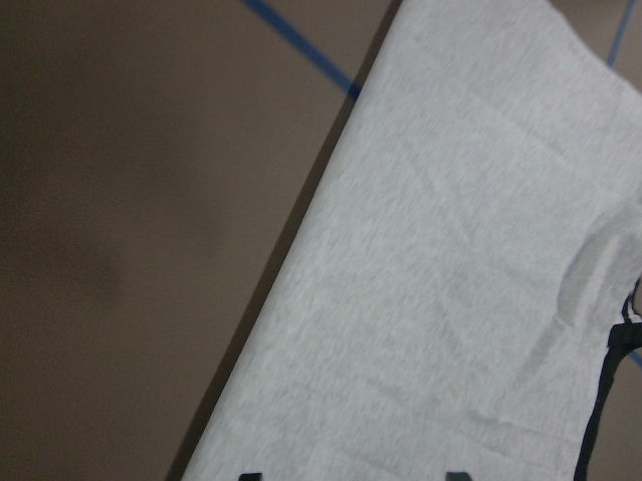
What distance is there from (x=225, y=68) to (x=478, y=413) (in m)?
0.275

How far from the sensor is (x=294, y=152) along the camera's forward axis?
259mm

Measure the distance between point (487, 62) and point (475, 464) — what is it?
0.912 feet

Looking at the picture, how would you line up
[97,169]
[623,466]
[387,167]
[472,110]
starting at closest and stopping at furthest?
[97,169]
[387,167]
[472,110]
[623,466]

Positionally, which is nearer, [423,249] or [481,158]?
[423,249]

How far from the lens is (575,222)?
1.214ft

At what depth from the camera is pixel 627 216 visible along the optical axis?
1.312 feet

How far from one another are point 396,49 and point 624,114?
0.242m

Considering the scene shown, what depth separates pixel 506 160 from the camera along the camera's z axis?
0.331m

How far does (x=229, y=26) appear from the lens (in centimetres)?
24.1

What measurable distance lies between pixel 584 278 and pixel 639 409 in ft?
0.513

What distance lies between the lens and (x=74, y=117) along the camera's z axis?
8.26 inches

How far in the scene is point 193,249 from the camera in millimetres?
235

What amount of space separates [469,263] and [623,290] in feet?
0.599

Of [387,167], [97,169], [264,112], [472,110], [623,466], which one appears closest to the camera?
[97,169]

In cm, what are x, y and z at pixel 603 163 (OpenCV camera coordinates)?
(23.3, -6.4, 38.5)

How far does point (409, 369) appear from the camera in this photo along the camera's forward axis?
0.295 metres

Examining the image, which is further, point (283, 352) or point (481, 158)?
point (481, 158)

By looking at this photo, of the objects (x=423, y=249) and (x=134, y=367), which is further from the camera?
(x=423, y=249)

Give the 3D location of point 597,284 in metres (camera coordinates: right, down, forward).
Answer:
(0.227, 0.036, 0.382)

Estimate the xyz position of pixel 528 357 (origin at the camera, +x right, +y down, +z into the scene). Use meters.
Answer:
(0.155, 0.088, 0.347)

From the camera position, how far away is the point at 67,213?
20.9cm

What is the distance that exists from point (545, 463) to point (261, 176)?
12.24 inches
